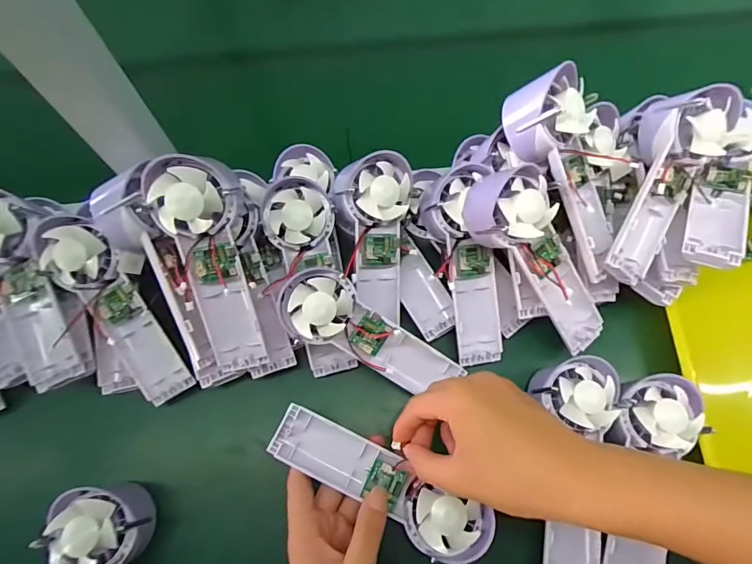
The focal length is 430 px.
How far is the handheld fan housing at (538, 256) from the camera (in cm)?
36.4
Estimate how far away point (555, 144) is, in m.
0.34
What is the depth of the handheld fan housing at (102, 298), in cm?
36.5
